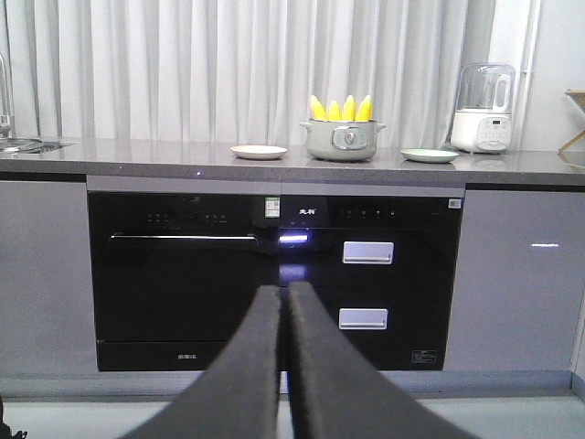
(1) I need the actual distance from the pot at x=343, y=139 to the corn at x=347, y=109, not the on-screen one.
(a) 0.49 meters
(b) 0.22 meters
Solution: b
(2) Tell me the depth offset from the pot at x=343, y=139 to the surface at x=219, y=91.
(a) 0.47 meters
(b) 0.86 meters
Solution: a
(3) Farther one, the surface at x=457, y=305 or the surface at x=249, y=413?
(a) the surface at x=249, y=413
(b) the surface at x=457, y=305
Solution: b
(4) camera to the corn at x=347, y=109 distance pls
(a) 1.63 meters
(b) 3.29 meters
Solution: a
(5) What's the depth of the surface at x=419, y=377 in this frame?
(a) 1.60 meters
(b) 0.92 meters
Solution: a
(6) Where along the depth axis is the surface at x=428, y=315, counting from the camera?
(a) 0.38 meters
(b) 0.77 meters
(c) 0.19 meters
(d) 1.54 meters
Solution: d
